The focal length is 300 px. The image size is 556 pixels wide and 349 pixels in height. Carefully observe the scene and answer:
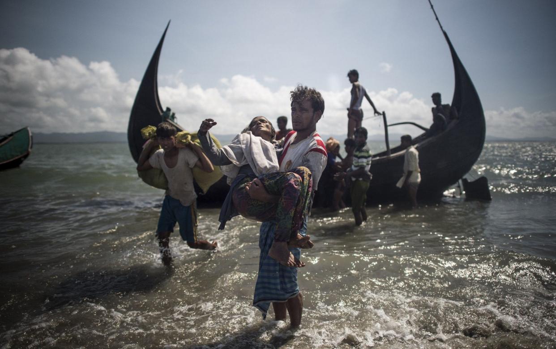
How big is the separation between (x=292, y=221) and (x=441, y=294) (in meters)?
2.30

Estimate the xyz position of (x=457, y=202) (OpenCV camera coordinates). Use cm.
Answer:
(521, 82, 875)

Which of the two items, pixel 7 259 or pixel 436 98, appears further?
pixel 436 98

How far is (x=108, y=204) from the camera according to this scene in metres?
8.69

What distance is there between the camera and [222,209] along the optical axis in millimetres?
2229

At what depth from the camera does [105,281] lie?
3686mm

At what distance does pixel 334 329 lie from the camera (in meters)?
2.62

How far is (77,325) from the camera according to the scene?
2.73m

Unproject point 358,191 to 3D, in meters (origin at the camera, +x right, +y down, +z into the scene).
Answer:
(1.58, 0.34, 5.89)

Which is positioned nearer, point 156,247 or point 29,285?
point 29,285

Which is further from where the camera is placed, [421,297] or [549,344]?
[421,297]

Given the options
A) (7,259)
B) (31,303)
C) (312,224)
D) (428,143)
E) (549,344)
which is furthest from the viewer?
(428,143)

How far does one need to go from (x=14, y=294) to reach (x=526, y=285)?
5.63 m

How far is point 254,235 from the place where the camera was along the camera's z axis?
555cm

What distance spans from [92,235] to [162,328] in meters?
3.77

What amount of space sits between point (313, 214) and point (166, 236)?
4.13m

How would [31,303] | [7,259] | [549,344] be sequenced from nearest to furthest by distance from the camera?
[549,344] < [31,303] < [7,259]

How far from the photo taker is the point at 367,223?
6.43m

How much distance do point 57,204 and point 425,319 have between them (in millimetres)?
9424

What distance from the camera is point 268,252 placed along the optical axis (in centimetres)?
216

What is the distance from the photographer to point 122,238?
5.36m

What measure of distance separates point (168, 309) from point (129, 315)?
0.35 metres

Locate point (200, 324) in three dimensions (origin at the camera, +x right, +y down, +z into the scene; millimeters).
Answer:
(-699, 1347, 2717)
